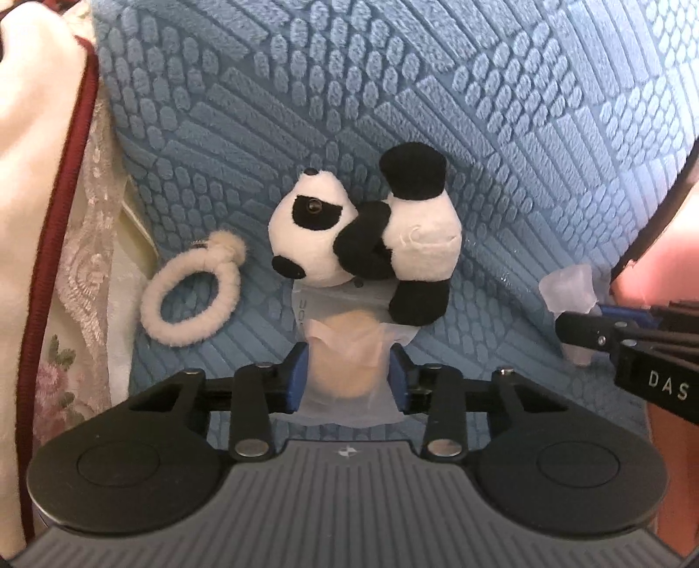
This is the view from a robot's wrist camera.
depth from camera for the blue quilted mat at (393, 109)
A rough figure will do. 13 cm or so.
How far does the camera sit from pixel (226, 48)? A rough figure will do. 10 cm, roughly.
Compared with pixel (578, 261), is pixel (565, 479) closer to the camera? Reply YES or NO. YES.
How far off is pixel (517, 33) from whoever took this picture? A rough figure will do. Maybe 9 cm.
Is pixel (241, 218) more distant from the camera than 6.8 cm? Reply YES or NO. YES.
What distance is pixel (508, 245) from the camera at? A rough figure will do. Looks like 18 cm.
